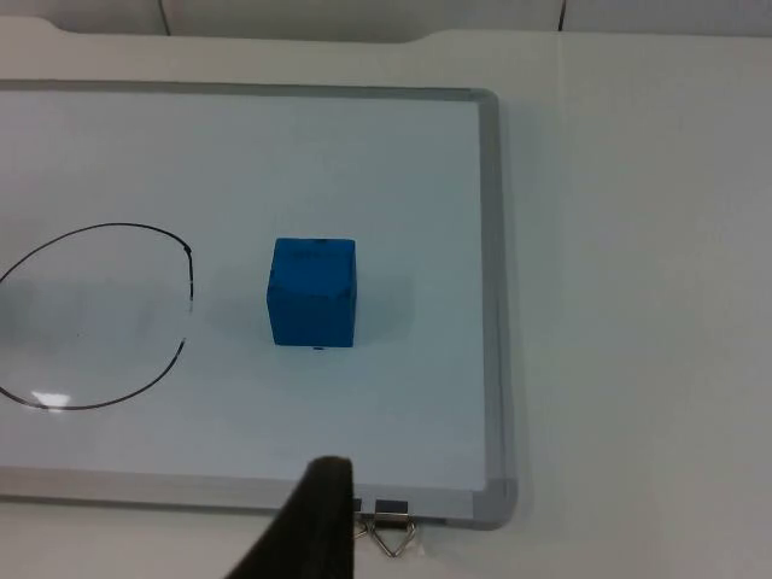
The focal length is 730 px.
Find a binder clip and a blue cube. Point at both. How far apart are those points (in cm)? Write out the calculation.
Binder clip: at (393, 533), depth ≈ 39.4 cm
Blue cube: at (313, 292), depth ≈ 42.6 cm
Gap in the image plane ≈ 13.8 cm
Depth gap = 42.6 - 39.4 = 3.2 cm
Total distance = √(gap in the image plane² + depth gap²) = √(13.8² + 3.2²) = 14.2 cm
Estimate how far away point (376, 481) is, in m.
0.407
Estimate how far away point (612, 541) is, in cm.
38.7
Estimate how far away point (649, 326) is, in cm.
47.6
